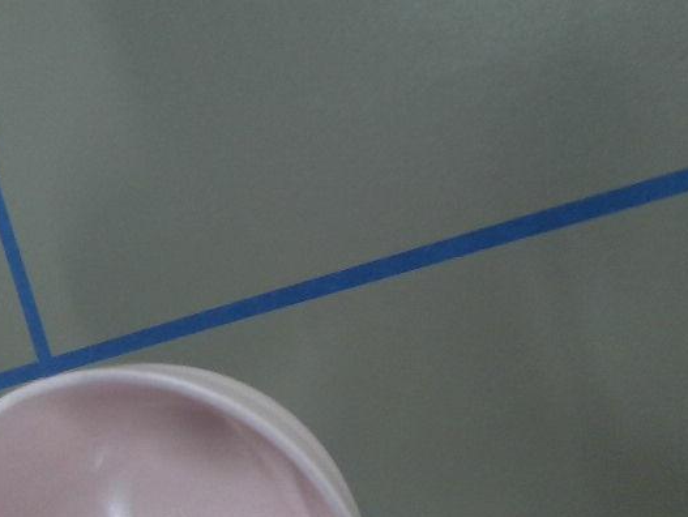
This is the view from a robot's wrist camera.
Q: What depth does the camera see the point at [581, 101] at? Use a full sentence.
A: The range from the camera to the point at [581, 101] is 10.6 inches.
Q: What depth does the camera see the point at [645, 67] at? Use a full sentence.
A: The range from the camera to the point at [645, 67] is 10.4 inches.
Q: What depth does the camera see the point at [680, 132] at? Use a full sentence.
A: The range from the camera to the point at [680, 132] is 10.3 inches.
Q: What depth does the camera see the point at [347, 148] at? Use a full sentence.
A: The range from the camera to the point at [347, 148] is 11.5 inches.
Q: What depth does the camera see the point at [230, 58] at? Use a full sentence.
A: The range from the camera to the point at [230, 58] is 11.9 inches.
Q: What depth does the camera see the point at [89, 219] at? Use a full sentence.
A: The range from the camera to the point at [89, 219] is 12.7 inches.
